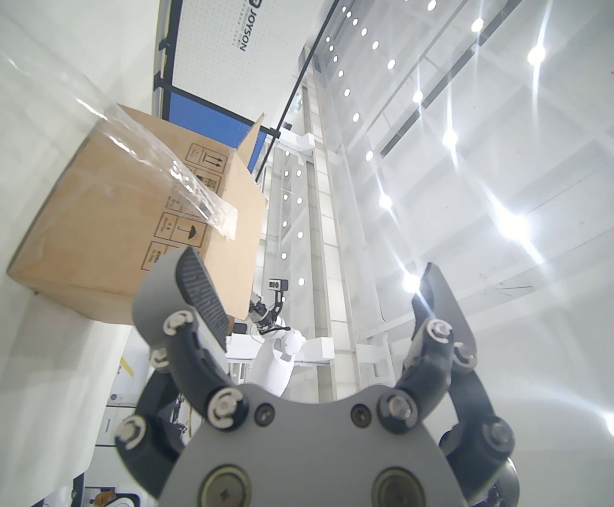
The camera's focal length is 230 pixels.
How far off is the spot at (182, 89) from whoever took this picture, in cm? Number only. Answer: 195.5
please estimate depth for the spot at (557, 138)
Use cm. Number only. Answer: 364.4
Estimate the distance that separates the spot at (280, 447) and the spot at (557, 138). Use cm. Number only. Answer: 600.1
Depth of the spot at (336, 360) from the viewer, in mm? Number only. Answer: 6967
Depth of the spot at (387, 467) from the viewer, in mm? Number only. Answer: 62
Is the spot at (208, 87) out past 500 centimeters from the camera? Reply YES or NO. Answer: NO
